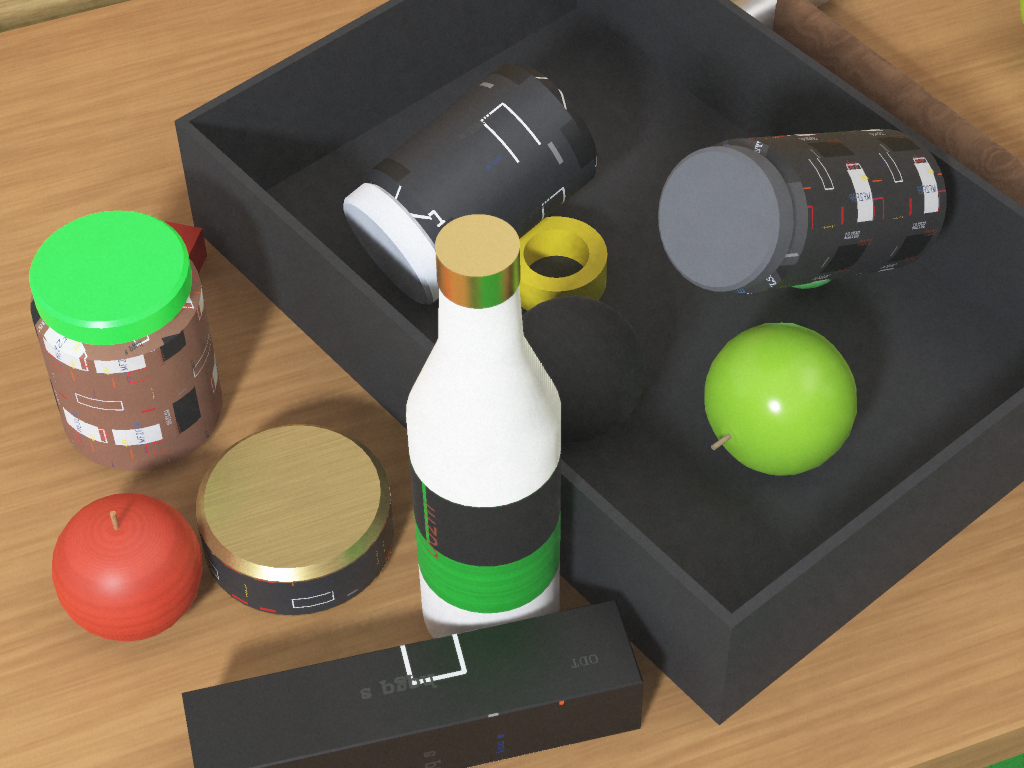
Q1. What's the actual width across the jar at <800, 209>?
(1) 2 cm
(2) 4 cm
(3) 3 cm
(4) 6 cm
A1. (4) 6 cm

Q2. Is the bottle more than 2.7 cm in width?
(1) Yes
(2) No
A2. (1) Yes

